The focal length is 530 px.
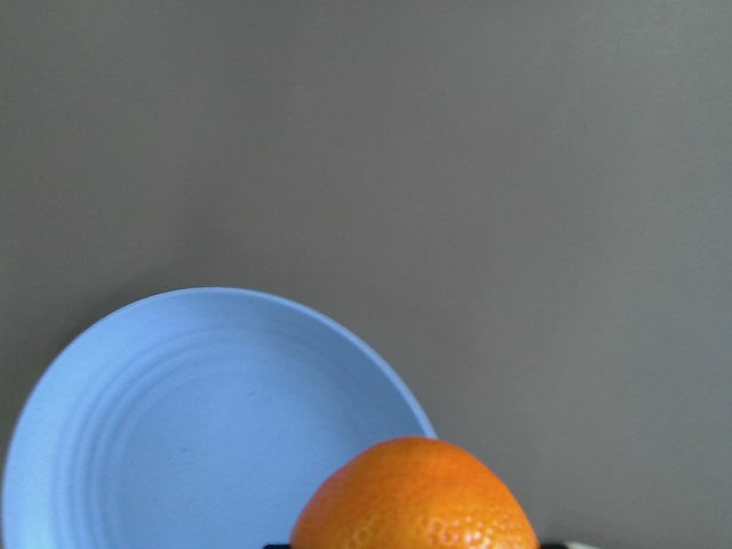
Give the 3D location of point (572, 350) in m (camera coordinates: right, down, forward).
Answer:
(0.101, 0.038, 0.262)

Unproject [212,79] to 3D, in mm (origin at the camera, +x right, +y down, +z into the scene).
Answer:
(-84, -105, 287)

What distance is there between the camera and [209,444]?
0.28m

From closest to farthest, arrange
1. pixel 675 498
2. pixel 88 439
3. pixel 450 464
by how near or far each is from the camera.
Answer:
pixel 450 464 < pixel 675 498 < pixel 88 439

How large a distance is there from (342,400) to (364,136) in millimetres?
136

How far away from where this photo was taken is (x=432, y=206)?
271 millimetres

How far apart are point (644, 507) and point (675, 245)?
12.8 cm

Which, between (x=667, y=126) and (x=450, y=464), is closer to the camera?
(x=450, y=464)

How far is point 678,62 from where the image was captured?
0.26m

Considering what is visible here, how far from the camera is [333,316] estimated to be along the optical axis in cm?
27.7

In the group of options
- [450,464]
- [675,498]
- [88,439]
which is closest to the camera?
[450,464]

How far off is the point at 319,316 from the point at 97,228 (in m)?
0.14

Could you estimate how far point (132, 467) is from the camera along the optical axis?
0.28m

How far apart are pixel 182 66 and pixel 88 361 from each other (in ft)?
0.54

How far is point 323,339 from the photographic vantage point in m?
0.26

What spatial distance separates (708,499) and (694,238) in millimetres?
125

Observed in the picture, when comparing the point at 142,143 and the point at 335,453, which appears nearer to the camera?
the point at 335,453

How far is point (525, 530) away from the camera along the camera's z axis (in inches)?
5.32

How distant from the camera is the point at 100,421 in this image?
0.28m

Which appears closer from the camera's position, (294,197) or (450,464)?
(450,464)

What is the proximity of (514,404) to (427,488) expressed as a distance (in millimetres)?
146

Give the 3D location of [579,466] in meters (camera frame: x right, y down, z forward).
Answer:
(0.104, 0.095, 0.260)

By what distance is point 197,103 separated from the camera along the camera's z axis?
0.29m
